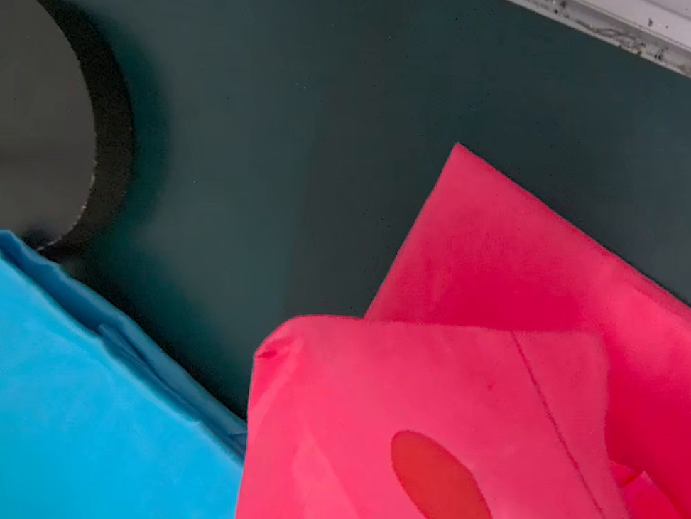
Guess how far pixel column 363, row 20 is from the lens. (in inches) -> 8.7 in
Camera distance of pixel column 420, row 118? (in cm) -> 21.1 cm
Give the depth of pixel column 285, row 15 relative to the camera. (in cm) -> 23.9 cm
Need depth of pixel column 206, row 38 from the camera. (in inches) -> 10.3 in
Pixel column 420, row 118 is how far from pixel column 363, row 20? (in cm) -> 4.6 cm
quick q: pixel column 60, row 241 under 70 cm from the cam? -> yep
